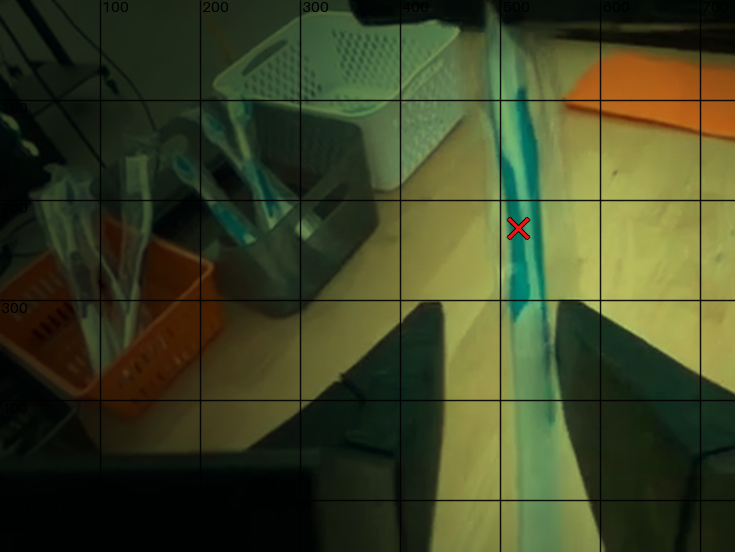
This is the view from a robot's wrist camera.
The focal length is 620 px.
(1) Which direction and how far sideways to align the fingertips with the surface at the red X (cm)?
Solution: 0.4 to the right
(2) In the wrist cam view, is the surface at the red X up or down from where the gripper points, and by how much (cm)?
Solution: 1.4 up
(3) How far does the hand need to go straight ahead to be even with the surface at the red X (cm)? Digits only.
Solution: 0.9
